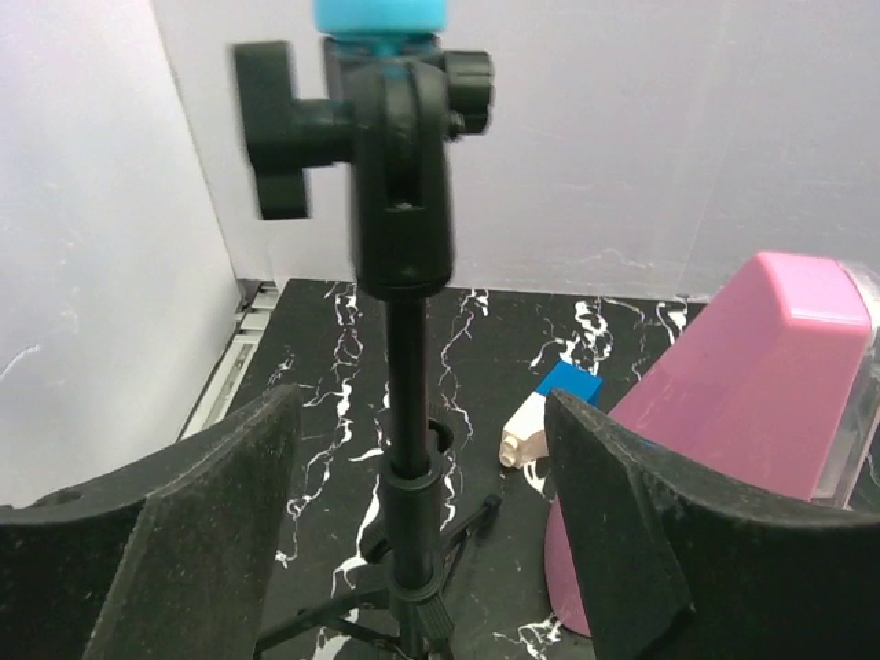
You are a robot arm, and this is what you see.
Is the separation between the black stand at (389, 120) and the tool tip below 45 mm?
no
